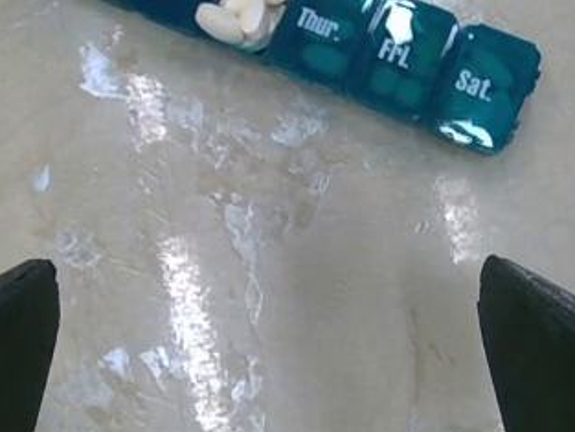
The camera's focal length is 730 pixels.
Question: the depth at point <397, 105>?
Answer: around 24 centimetres

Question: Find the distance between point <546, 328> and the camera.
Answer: around 11 centimetres

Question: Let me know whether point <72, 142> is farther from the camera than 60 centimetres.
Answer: no

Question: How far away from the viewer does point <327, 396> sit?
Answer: around 26 centimetres

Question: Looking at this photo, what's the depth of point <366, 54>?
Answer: around 24 centimetres

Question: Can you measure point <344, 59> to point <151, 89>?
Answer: around 8 centimetres

